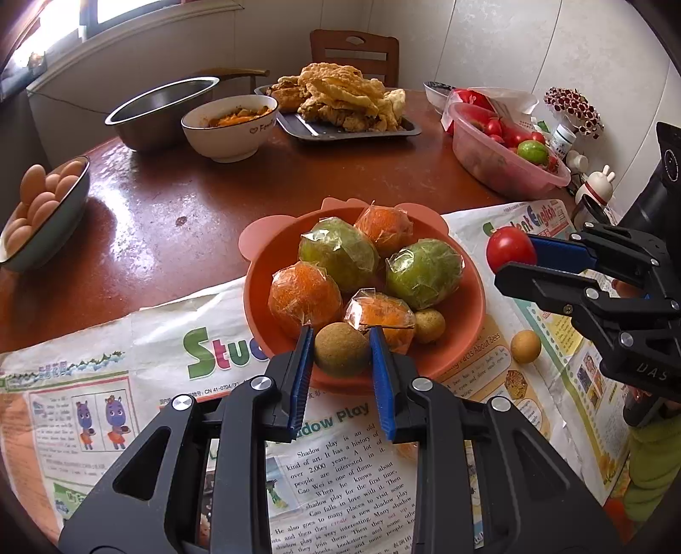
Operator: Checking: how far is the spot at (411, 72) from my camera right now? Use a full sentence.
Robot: The distance from the camera to the spot at (411, 72) comes out to 85.8 centimeters.
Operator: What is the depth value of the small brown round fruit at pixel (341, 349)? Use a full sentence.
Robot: The small brown round fruit at pixel (341, 349) is at a depth of 10.6 centimeters.
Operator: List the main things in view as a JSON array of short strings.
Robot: ["orange bowl with ears", "plastic-wrapped orange and green fruits", "small brown round fruits", "tomato", "bowl of eggs", "metal pot", "white bowl of food", "tray of fried food", "pink plastic container", "newspaper", "wooden table", "chair", "black and blue grippers"]
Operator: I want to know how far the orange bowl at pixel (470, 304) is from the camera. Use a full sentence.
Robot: From the lens, the orange bowl at pixel (470, 304) is about 16.3 centimeters away.
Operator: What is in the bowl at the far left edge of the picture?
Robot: Brown eggs
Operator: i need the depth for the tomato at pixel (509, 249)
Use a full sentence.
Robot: Looking through the camera, the tomato at pixel (509, 249) is about 10.6 centimeters away.
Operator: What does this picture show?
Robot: A black gripper with blue-lined jaws holds a small brown round fruit by an orange bowl of wrapped fruits on a newspaper-covered table, while another gripper on the right holds a tomato.
